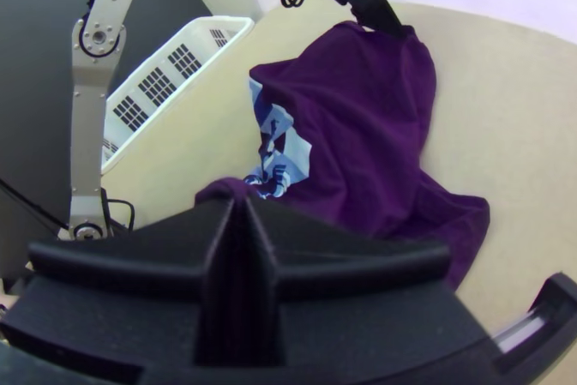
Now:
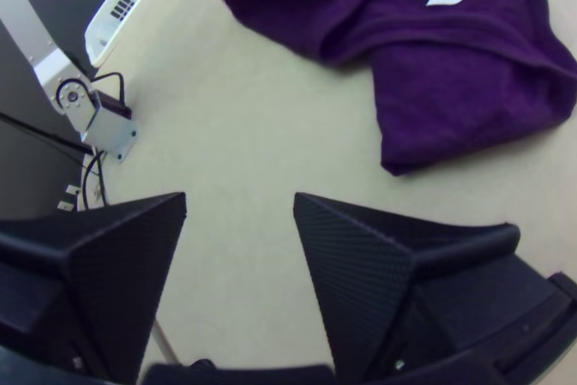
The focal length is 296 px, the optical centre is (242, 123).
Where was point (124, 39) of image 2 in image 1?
[133, 154]
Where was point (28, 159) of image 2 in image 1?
[5, 215]
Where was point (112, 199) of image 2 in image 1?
hidden
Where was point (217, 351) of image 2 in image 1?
out of view
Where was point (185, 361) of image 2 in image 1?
out of view
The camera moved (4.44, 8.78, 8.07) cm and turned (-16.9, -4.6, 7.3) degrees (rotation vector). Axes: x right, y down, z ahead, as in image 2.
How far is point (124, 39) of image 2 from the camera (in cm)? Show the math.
Same point in image 1: (133, 154)
Lens distortion: too large to triangulate
Depth ~ 54.6 cm
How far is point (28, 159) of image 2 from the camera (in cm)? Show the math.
Same point in image 1: (5, 215)
Lens distortion: too large to triangulate
Depth ~ 146.1 cm
